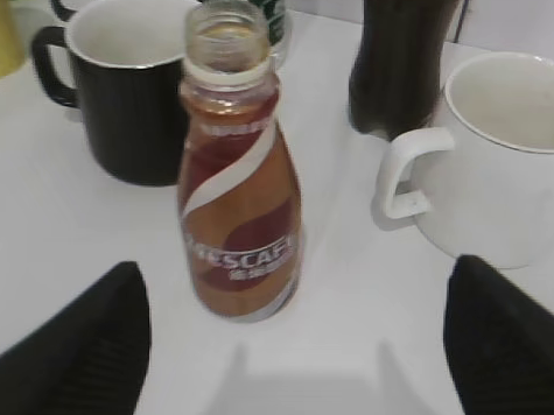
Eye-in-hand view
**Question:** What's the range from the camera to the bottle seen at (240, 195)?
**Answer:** Around 22.7 centimeters.

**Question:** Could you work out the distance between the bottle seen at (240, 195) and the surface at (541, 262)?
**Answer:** ~19.1 centimeters

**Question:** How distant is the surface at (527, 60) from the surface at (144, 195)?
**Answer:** It's about 23.2 centimeters.

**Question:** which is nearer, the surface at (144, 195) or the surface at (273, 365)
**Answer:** The surface at (273, 365) is closer to the camera.

